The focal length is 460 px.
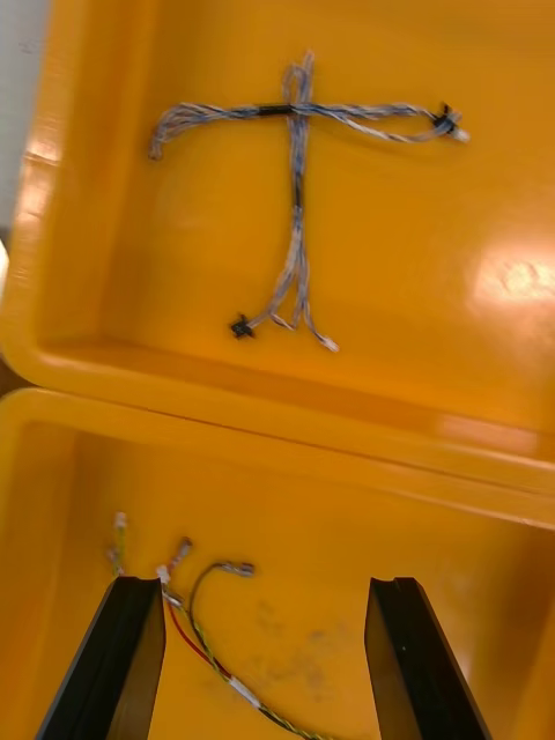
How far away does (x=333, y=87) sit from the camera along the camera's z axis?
24.4 cm

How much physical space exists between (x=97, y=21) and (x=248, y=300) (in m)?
0.14

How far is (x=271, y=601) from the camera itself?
272mm

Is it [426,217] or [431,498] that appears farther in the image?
[426,217]

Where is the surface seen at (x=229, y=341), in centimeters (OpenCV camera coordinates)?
(-2.1, -1.6, 25.8)

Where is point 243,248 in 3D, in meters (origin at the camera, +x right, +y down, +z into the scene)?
(-0.013, -0.067, 0.253)

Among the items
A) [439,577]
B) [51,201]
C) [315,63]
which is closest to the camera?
[51,201]

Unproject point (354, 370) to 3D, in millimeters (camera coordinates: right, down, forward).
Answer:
(49, 1, 260)

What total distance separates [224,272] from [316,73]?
0.12 meters

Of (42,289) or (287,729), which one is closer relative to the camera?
(42,289)

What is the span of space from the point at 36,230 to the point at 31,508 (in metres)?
0.13

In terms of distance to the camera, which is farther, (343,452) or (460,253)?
(460,253)

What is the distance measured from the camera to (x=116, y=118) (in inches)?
9.18

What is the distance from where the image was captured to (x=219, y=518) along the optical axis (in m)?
0.27

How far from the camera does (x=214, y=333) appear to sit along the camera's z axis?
0.26m

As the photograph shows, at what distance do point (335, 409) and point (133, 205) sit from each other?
0.515 ft

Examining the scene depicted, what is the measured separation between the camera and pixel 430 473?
201 millimetres

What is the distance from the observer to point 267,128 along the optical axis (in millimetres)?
246

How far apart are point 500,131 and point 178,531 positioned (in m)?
0.29

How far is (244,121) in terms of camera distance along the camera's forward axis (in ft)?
0.81

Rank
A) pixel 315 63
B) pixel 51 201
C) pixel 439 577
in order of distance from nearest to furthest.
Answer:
1. pixel 51 201
2. pixel 315 63
3. pixel 439 577

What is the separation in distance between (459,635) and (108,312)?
286 millimetres

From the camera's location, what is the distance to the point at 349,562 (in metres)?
0.27
